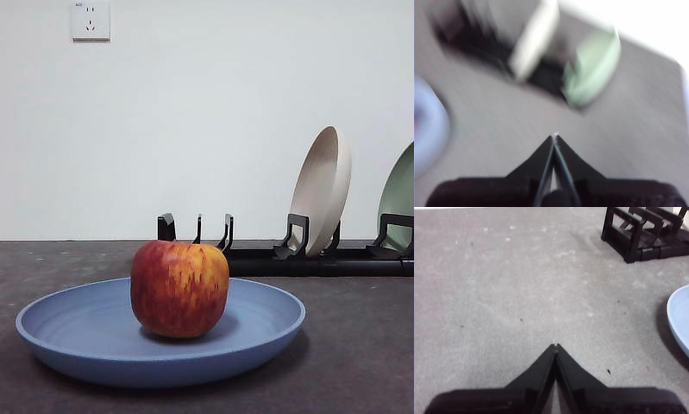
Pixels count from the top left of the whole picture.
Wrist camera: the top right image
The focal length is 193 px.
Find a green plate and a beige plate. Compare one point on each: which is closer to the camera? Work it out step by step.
Green plate: pixel (590, 69), depth ≈ 49.2 cm
Beige plate: pixel (532, 39), depth ≈ 38.6 cm
Depths: 38.6 < 49.2
Closer: beige plate
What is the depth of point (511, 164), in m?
0.425
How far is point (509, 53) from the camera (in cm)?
56.3
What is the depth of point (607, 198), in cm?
5.3
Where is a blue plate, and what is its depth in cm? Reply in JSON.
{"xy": [427, 130], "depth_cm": 41.2}
